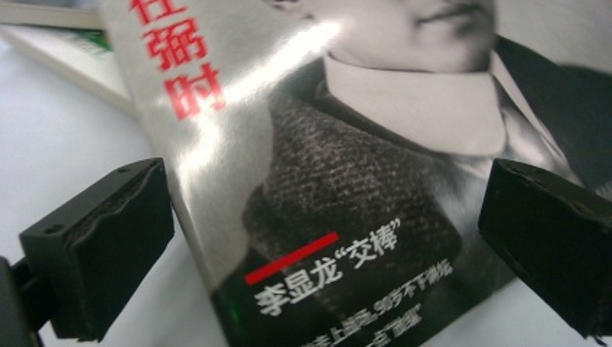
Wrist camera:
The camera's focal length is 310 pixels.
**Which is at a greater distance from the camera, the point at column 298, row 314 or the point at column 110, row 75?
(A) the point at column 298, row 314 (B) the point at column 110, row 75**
(B) the point at column 110, row 75

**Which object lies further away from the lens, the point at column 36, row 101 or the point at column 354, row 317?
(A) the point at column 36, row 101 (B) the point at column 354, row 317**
(A) the point at column 36, row 101

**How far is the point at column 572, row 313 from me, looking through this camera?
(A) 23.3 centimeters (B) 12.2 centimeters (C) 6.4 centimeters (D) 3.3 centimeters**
(C) 6.4 centimeters

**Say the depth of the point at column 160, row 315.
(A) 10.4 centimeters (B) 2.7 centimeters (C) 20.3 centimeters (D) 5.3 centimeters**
(A) 10.4 centimeters

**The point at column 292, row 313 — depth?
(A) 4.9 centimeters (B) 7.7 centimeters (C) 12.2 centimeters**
(B) 7.7 centimeters

